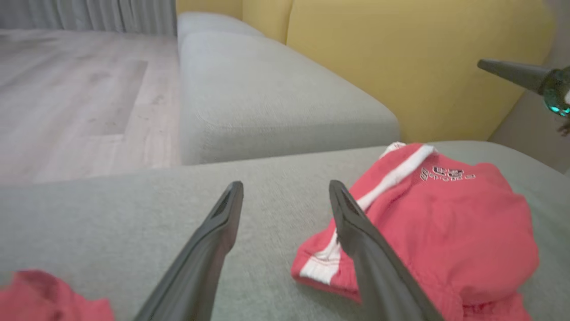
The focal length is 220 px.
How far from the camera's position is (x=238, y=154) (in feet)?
1.40

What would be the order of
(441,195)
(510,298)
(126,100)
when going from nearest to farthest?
(510,298) → (441,195) → (126,100)

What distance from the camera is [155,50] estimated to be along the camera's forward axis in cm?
200.6

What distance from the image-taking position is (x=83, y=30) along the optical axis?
2.35m

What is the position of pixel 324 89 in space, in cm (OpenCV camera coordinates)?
(10.8, -22.0, 58.8)

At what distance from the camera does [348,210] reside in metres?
0.09

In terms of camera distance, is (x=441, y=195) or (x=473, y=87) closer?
(x=441, y=195)

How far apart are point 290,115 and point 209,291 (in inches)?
17.06

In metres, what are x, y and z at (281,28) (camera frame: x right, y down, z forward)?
(-0.025, -0.888, 1.347)

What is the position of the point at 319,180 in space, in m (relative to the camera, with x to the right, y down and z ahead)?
(0.040, 0.012, 0.256)

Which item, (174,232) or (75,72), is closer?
(174,232)

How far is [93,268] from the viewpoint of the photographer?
0.14 metres

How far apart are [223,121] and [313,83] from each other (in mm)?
303

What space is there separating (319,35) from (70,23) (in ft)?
10.13

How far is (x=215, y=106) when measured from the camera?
1.483 feet

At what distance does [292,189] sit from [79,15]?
3.58 meters

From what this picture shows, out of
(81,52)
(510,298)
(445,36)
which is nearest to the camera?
(510,298)

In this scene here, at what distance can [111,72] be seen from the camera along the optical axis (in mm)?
1422

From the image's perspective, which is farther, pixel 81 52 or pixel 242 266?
pixel 81 52

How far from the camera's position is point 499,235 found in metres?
0.16

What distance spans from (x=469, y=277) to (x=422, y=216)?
0.174 feet

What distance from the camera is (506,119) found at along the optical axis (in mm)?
651

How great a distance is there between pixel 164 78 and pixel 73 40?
1.45 m
